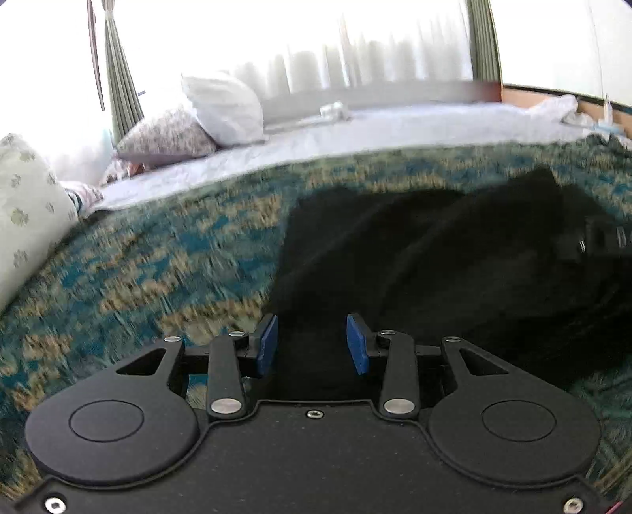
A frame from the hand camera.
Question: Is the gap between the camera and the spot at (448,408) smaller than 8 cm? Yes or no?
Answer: yes

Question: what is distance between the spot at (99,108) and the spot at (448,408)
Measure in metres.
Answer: About 2.023 m.

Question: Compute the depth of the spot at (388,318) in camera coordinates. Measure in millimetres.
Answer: About 167 mm from the camera.

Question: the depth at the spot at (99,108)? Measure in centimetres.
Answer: That's 129.5 cm.

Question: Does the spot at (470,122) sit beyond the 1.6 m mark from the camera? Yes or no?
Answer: no

